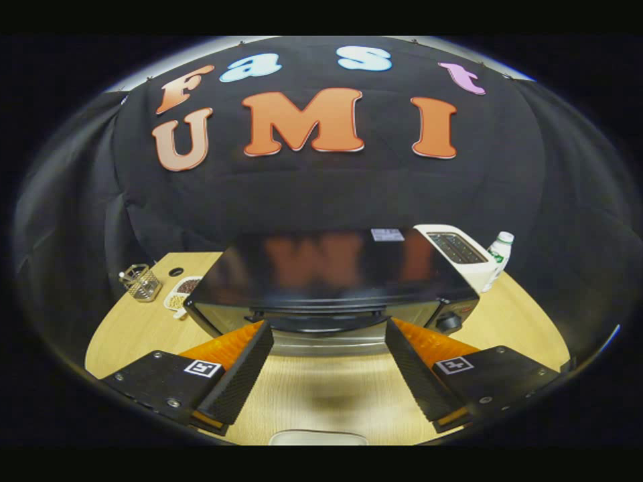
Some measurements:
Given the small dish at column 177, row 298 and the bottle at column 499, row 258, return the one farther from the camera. The small dish
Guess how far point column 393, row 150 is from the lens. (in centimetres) 64.1 cm
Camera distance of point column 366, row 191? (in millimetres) 735 mm
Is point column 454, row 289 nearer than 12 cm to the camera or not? No
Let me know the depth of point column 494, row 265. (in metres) 0.321 m
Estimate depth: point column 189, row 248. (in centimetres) 94.0 cm
